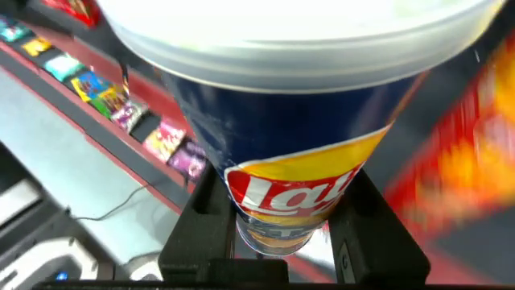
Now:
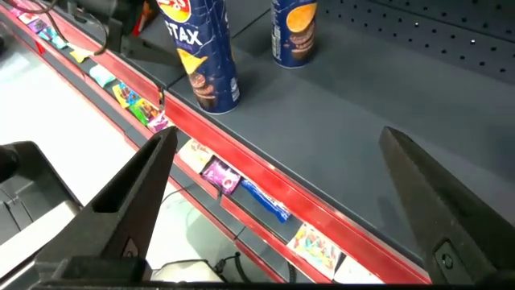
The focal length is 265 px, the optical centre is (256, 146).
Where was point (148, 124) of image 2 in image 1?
[111, 117]
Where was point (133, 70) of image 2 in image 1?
[97, 52]
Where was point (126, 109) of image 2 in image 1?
[87, 103]
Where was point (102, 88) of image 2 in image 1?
[60, 82]
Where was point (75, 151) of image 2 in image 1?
[29, 152]
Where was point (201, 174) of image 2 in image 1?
[167, 164]
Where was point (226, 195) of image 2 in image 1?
[192, 181]
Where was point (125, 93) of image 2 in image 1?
[86, 86]
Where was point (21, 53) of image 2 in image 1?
out of view
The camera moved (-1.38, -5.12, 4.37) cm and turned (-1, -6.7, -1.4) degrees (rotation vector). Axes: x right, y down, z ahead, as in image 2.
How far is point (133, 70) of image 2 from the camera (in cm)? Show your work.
In image 1: (97, 52)
Lens distortion: small
Without the rotation = (97, 52) rotated by (1, 6.7, 1.4) degrees = (138, 49)
Disparity in y = 49 - 70 = -21 px
Pixels from centre = 49 - 146 = -97 px
Depth = (focal length · move down - pixels from centre · move ahead) / disparity = (265 · (-5.12) - (-97) · 4.37) / (-21) = (-1356.8 - (-423.89)) / (-21) = -932.91 / (-21) = 44.4 cm
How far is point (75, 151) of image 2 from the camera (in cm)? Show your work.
In image 1: (29, 152)
Lens distortion: small
Without the rotation = (29, 152) rotated by (1, 6.7, 1.4) degrees = (78, 142)
Disparity in y = 142 - 151 = -9 px, too small to triangulate
Depth ≈ 153.4 cm
